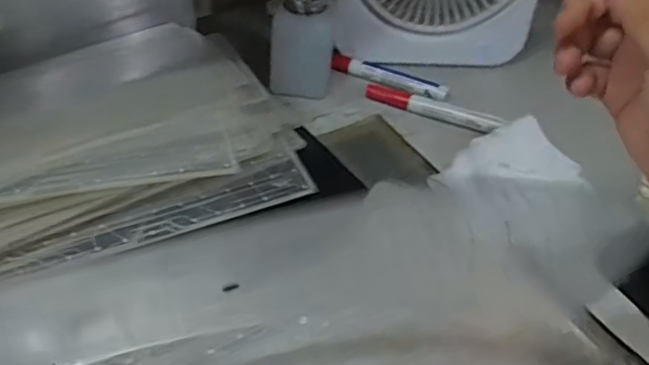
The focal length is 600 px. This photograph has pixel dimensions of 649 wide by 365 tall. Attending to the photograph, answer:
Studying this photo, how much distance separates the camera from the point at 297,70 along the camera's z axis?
0.558 m

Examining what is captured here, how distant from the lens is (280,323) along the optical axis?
351mm

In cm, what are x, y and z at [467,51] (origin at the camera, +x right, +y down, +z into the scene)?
(14.7, -13.4, 62.9)

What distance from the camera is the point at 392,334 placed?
0.354m

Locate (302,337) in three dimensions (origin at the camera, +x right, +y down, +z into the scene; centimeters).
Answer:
(-1.3, 9.0, 34.6)

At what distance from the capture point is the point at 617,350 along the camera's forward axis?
0.397 meters

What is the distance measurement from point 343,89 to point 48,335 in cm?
36.9

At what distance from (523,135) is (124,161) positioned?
0.338 meters

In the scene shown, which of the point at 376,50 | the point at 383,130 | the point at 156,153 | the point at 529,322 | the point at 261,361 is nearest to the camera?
the point at 261,361

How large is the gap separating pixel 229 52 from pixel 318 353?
290mm

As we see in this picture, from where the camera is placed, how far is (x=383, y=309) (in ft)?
1.213

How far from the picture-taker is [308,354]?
13.30 inches

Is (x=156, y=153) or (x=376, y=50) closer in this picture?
(x=156, y=153)

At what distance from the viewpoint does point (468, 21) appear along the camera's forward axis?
0.599 m

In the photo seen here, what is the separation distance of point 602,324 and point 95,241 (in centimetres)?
34.7

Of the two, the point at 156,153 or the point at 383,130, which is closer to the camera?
the point at 156,153

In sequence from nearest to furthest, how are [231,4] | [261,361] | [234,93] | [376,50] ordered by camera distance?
[261,361]
[234,93]
[376,50]
[231,4]

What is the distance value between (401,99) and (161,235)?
0.272m

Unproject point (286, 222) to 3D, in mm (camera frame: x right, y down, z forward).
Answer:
(-27, 28, 421)

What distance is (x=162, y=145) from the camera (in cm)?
42.6

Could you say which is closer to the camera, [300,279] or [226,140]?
[300,279]

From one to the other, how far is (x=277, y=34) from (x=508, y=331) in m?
0.321

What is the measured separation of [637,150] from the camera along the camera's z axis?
13.31 inches
